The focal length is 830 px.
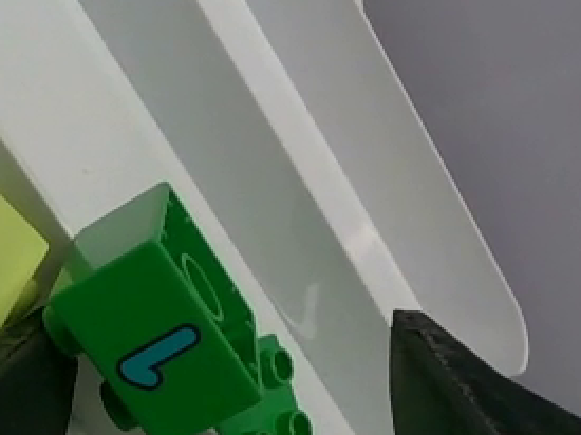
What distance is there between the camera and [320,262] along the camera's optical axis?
0.23 m

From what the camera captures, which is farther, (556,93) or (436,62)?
(436,62)

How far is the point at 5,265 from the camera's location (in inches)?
5.22

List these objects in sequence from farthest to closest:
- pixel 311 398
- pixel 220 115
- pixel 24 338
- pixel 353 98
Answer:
pixel 353 98 → pixel 311 398 → pixel 220 115 → pixel 24 338

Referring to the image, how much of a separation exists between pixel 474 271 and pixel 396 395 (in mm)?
186

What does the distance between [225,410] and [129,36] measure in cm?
12.3

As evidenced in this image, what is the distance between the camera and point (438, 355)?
117mm

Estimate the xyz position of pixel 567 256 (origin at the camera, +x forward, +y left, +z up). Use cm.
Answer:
(41.0, -13.5, -1.9)

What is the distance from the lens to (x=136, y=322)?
0.404 ft

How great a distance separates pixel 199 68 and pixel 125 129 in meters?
0.03

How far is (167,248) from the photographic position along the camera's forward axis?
0.409 ft

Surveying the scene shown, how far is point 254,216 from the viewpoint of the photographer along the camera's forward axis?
23.5cm

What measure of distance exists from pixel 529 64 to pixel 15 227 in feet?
1.07

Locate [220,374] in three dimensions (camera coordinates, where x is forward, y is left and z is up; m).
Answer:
(0.126, 0.011, -0.024)

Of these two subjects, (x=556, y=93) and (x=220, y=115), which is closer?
(x=220, y=115)

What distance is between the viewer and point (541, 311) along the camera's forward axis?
417mm

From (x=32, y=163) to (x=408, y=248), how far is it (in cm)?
16.9

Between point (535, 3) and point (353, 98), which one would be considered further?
point (535, 3)

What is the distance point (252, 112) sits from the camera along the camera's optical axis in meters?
0.22

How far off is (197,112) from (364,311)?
0.241ft

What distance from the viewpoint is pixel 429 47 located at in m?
0.43

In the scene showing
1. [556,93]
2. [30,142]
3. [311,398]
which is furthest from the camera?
[556,93]

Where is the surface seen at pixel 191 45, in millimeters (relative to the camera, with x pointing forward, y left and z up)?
(213, 26, 44)
